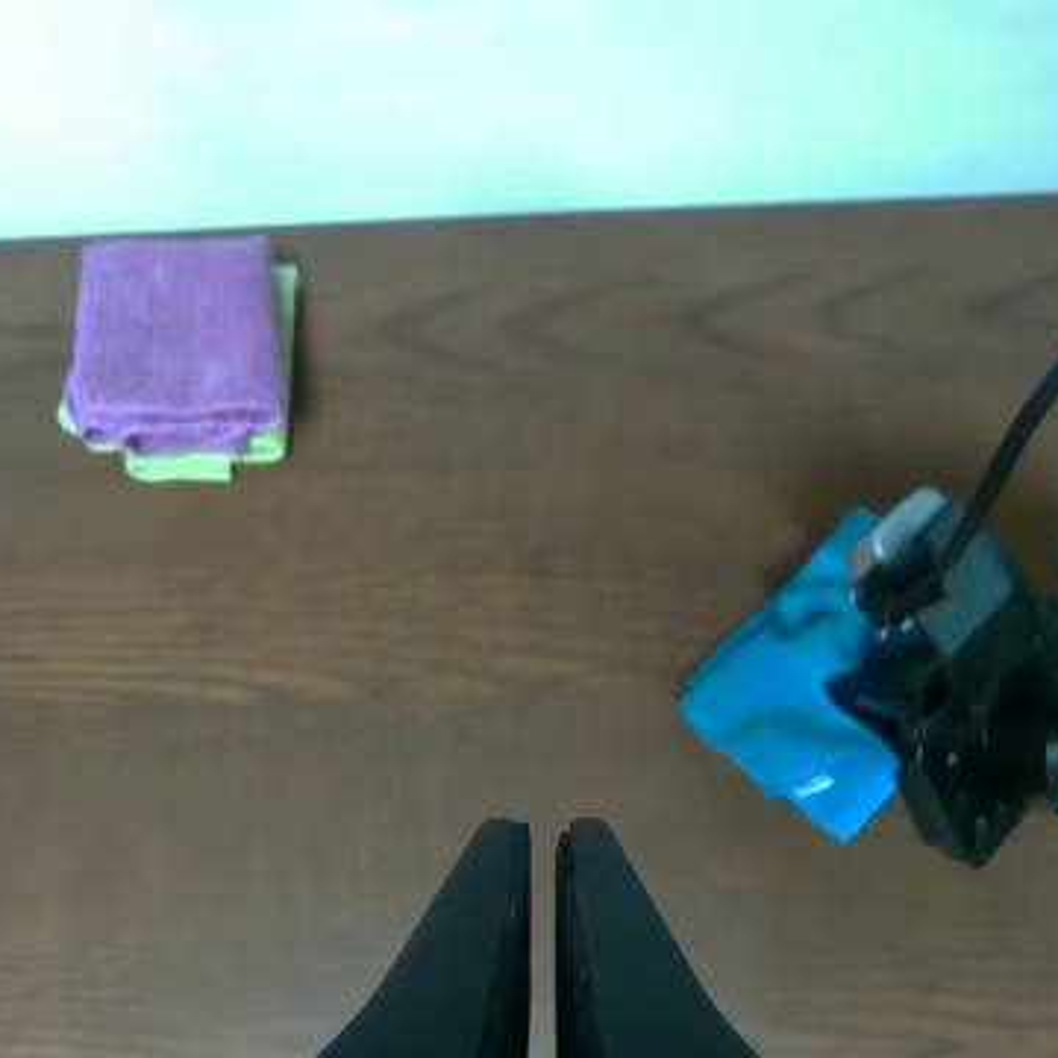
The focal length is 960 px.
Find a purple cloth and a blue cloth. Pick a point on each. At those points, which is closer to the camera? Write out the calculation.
Purple cloth: pixel (171, 383), depth ≈ 54.0 cm
Blue cloth: pixel (759, 709), depth ≈ 46.8 cm
Compare the depths: 46.8 < 54.0
Closer: blue cloth
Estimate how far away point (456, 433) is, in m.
0.601
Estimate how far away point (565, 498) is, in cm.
57.7
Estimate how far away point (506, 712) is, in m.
0.517
